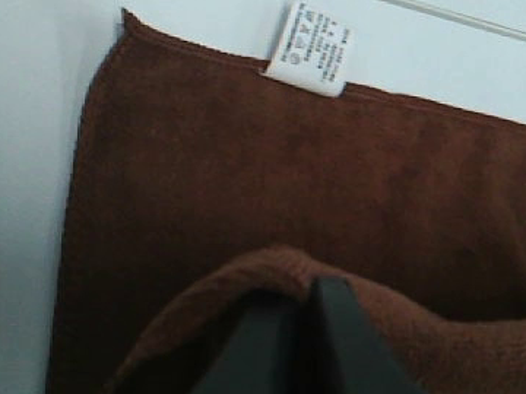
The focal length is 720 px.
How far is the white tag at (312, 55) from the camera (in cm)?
23.4
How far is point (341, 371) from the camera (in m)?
0.09
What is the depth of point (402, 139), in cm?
24.7
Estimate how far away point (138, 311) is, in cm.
18.5
